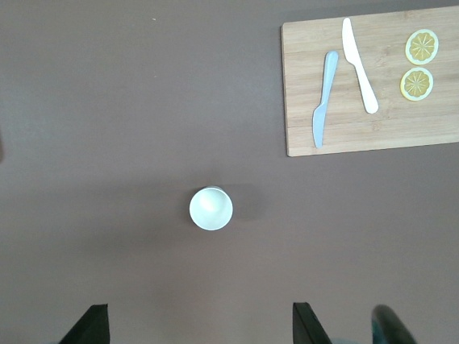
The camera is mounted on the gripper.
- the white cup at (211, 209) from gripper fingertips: 16.5in
